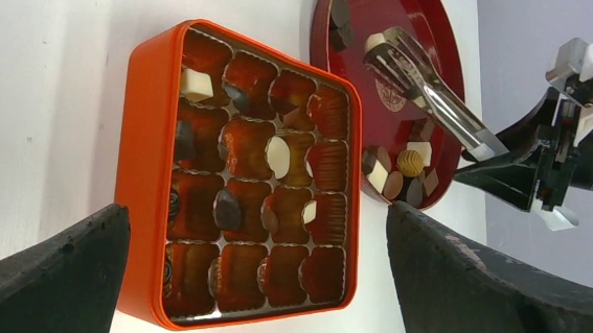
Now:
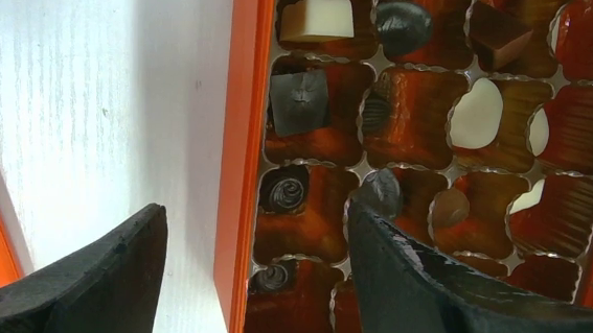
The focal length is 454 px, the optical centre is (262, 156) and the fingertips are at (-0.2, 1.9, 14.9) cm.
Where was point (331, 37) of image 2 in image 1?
[200, 95]
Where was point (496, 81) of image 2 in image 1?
[284, 137]
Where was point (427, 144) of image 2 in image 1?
[252, 173]
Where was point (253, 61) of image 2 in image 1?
[167, 97]
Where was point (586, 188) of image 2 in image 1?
[337, 203]
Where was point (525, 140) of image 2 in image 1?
[304, 169]
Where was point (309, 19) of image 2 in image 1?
[189, 82]
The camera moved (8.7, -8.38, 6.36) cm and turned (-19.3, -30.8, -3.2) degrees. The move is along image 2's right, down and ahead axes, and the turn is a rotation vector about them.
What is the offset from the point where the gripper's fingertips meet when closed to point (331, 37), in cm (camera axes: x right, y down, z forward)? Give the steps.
In image 1: (200, 95)
Lens distortion: small
Without the rotation = (200, 95) rotated by (19.3, 30.8, 3.2) degrees = (475, -88)
Disparity in x = 475 − 331 = 144 px
Pixels from centre = 475 − 262 = 213 px
Depth = (focal length × move right − pixels from centre × move ahead) ÷ disparity = (454 × 8.7 − 213 × 6.36) ÷ 144 = (3949.8 − 1354.68) ÷ 144 = 2595.12 ÷ 144 = 18.0 cm
Right of the camera = (x − centre x) × depth ÷ focal length = (331 − 262) × 18.0 ÷ 454 = 2.7 cm
Down from the camera = (y − centre y) × depth ÷ focal length = (37 − 156) × 18.0 ÷ 454 = -4.7 cm
Offset = (right, down, depth) − fingertips = (2.7, -4.7, 18.0) − (-0.2, 1.9, 14.9) = (2.9, -6.6, 3.1) cm
Between the fingers? no
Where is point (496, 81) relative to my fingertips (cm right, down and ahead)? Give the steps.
In image 1: (284, 137)
Lens distortion: small
Without the rotation = (284, 137) rotated by (19.3, 30.8, 3.2) degrees = (588, -41)
Disparity in y = -41 − 81 = -122 px
Pixels from centre = -41 − 156 = -197 px
Depth = (focal length × move down − pixels from centre × move ahead) ÷ disparity = (454 × (-8.38) − (-197) × 6.36) ÷ (-122) = (-3804.52 − (-1252.92)) ÷ (-122) = -2551.6 ÷ (-122) = 20.9 cm
Right of the camera = (x − centre x) × depth ÷ focal length = (496 − 262) × 20.9 ÷ 454 = 10.8 cm
Down from the camera = (y − centre y) × depth ÷ focal length = (81 − 156) × 20.9 ÷ 454 = -3.5 cm
Offset = (right, down, depth) − fingertips = (10.8, -3.5, 20.9) − (-0.2, 1.9, 14.9) = (11.0, -5.4, 6.0) cm
Between the fingers? no
